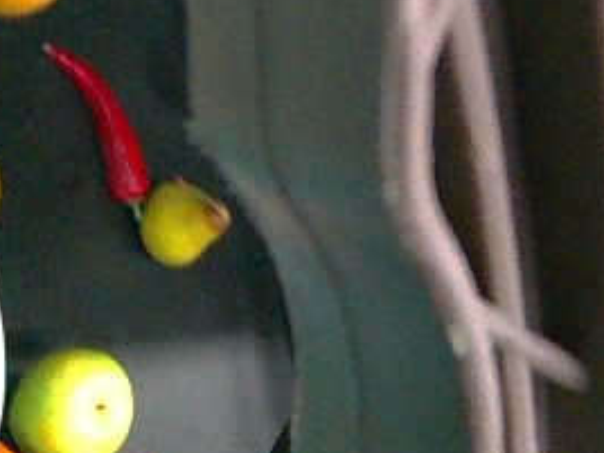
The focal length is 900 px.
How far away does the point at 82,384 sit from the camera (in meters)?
0.62

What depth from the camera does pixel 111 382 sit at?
632 millimetres

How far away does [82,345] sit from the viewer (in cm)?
69.8

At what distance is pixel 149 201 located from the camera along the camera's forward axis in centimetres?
78.1

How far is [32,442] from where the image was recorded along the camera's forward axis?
614 mm

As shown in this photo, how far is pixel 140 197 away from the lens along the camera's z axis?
0.76 m
